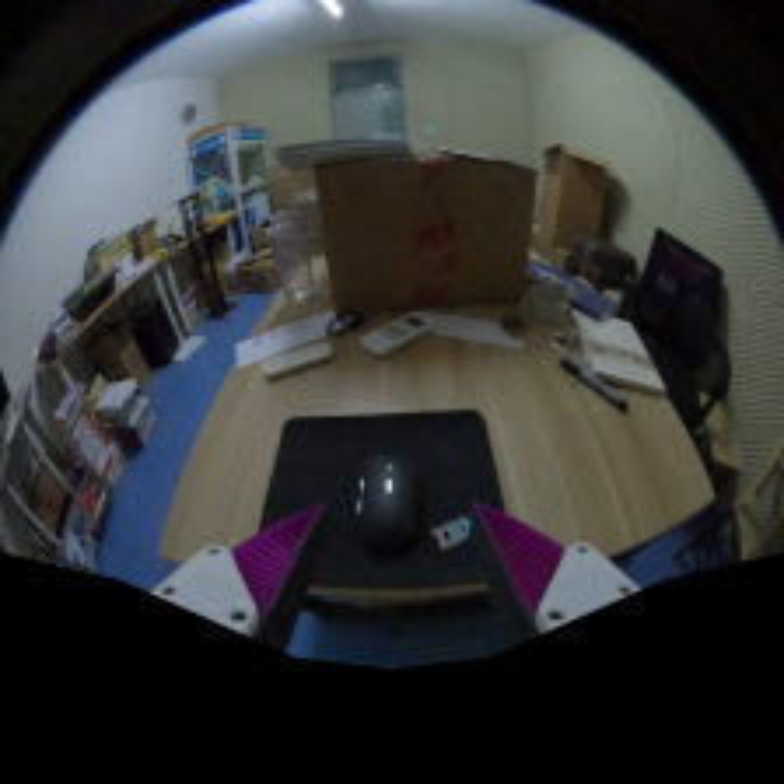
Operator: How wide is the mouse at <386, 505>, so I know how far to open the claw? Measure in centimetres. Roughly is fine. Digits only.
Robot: 6
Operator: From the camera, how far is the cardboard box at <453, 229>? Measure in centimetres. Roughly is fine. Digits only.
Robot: 49
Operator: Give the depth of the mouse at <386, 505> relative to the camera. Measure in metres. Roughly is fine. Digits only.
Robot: 0.26
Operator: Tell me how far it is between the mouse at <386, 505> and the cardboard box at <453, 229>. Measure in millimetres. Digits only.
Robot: 466
